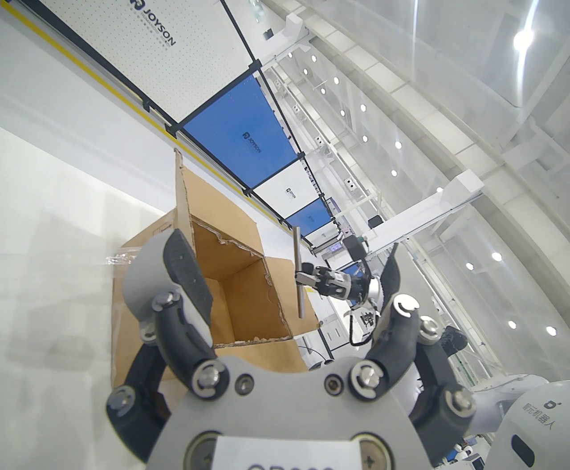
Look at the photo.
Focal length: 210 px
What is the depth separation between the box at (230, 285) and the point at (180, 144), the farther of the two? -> 1.68 meters
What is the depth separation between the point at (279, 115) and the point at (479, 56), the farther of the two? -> 0.74 meters
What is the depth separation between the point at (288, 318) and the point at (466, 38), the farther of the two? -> 2.87 meters
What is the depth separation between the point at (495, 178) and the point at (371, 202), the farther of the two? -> 2.76 meters
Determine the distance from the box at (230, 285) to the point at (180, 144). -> 2.28 meters
